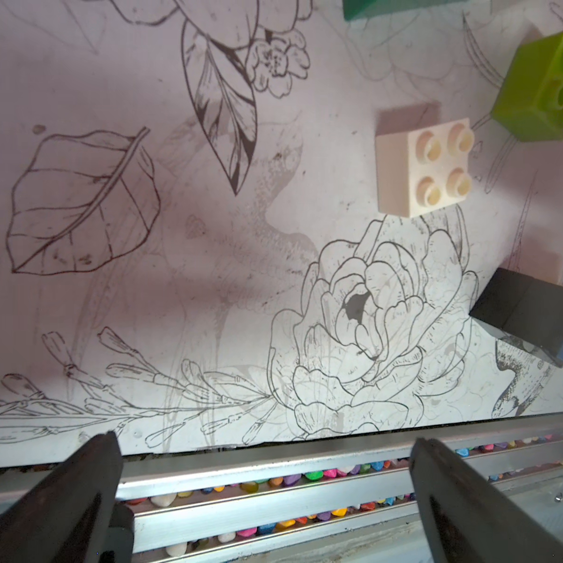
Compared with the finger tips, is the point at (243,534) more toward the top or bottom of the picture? bottom
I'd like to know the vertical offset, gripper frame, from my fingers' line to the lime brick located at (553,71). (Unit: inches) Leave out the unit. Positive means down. -4.0
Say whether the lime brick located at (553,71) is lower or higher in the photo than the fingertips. higher
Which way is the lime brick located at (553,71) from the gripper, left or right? right
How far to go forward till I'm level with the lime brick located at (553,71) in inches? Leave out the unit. 3.9
